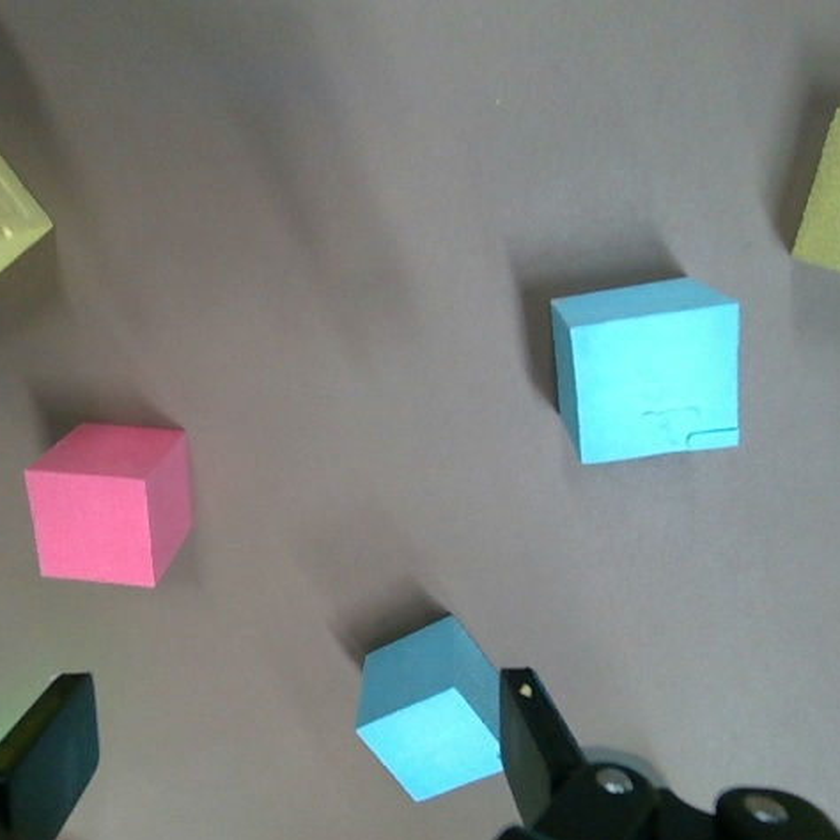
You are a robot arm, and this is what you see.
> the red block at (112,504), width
about 3.1 in
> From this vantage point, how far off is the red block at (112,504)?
about 12.5 in
